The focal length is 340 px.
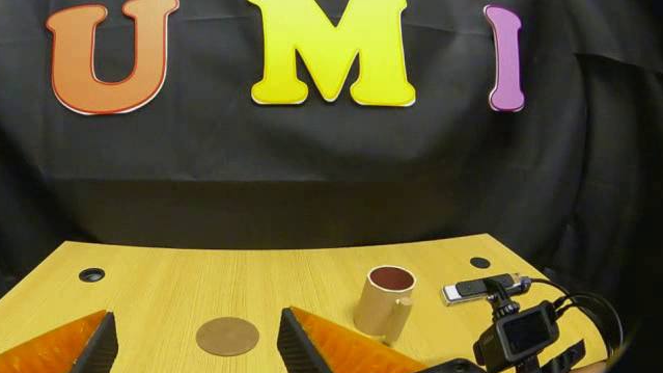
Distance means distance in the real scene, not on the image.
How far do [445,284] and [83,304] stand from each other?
64.4cm

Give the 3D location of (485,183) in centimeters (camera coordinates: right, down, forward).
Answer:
(40.7, -0.7, 79.8)

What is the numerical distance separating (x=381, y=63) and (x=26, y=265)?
986 mm

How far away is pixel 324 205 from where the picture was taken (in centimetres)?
69.4

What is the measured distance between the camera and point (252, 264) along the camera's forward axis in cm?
60.1

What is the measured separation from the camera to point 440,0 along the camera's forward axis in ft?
2.15

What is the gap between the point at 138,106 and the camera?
545mm

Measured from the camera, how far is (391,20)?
0.64 metres

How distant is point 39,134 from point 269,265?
571 millimetres

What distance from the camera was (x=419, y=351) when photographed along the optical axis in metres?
0.42

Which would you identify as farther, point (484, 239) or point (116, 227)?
point (484, 239)

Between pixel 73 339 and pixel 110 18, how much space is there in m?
0.70

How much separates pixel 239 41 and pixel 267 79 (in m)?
0.10

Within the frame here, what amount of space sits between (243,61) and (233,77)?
0.134ft

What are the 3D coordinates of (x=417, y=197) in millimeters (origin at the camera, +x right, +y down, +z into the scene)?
(202, 29, 750)

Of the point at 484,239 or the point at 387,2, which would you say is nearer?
the point at 387,2

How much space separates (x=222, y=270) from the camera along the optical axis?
56.3 centimetres

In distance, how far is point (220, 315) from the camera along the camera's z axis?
0.44 meters

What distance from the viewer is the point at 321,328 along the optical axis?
0.13 meters

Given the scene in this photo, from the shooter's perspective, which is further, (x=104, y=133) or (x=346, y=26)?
(x=346, y=26)

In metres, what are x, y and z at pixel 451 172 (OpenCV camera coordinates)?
(0.291, -0.033, 0.754)
